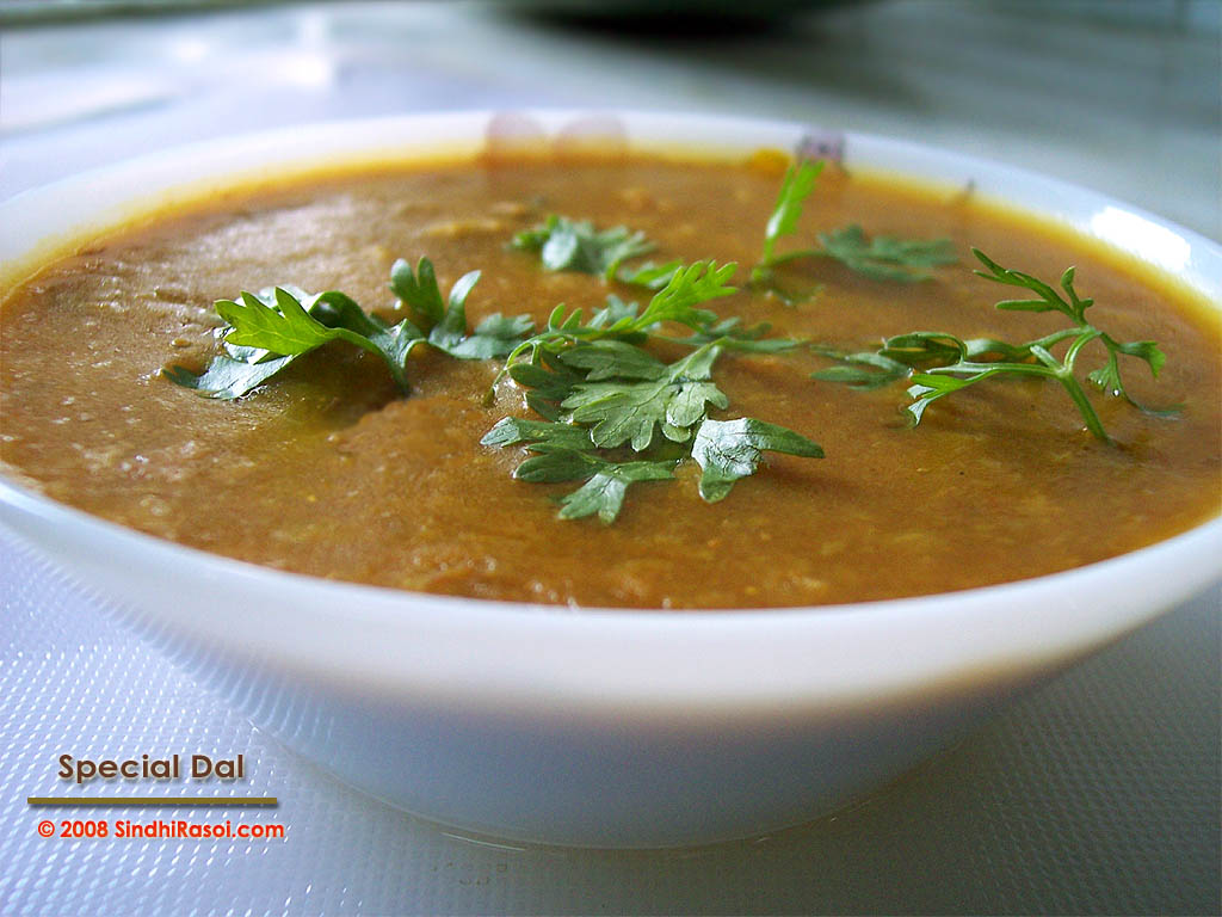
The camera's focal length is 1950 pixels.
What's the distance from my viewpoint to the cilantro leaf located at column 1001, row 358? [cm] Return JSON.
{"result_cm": 21.8}
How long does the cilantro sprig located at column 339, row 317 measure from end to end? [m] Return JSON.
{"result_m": 0.040}
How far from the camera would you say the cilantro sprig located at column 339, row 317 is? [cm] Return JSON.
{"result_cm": 21.2}
